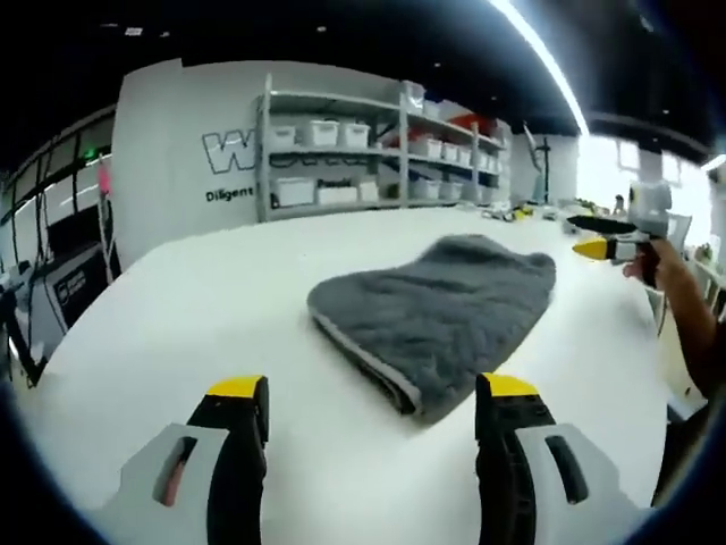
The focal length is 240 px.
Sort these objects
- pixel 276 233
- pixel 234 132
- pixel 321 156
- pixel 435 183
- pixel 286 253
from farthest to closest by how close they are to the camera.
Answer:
pixel 435 183 > pixel 321 156 > pixel 234 132 > pixel 276 233 > pixel 286 253

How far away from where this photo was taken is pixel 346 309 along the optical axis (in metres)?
0.215

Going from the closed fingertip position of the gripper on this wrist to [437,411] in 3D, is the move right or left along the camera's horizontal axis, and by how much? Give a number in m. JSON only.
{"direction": "right", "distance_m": 0.046}

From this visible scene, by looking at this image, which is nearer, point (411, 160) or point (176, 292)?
point (176, 292)

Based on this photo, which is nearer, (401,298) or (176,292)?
(401,298)

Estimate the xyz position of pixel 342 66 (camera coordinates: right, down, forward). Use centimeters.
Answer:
(-32.8, -269.5, 231.0)

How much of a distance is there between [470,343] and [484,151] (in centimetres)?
529.1

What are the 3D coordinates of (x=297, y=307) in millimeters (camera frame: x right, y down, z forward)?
(-81, 42, 271)

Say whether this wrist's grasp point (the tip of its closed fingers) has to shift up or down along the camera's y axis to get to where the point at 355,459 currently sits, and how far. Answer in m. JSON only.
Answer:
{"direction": "down", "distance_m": 0.052}

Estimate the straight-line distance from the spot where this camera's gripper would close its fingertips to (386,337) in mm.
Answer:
52

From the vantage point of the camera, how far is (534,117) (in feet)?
11.460

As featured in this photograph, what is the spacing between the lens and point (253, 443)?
62 mm

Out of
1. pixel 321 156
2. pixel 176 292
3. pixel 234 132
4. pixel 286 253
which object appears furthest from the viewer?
pixel 321 156

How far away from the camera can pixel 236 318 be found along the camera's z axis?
0.241m

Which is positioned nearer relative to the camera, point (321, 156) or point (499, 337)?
point (499, 337)

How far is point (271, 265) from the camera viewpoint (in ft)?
1.370

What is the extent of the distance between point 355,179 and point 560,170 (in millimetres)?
4841

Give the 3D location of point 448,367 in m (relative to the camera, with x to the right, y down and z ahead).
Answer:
(0.055, 0.064, 0.146)

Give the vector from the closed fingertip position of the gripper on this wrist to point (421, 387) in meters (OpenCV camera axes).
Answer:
(0.035, 0.018, 0.004)

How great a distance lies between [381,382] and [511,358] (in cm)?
11.6

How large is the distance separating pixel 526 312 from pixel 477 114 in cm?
552.6

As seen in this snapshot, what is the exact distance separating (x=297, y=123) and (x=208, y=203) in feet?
4.332

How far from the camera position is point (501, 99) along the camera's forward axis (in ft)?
10.086

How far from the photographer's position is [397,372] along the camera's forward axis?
140 millimetres

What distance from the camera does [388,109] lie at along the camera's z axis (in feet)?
7.408

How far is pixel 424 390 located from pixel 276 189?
7.883 ft

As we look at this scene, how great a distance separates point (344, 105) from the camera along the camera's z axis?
6.919 ft
